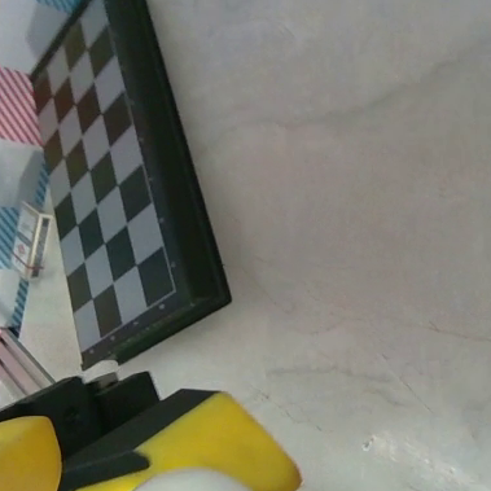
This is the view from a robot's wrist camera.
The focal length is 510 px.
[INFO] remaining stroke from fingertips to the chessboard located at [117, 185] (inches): 14.6
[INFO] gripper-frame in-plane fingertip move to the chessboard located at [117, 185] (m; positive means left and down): (+0.149, +0.079)
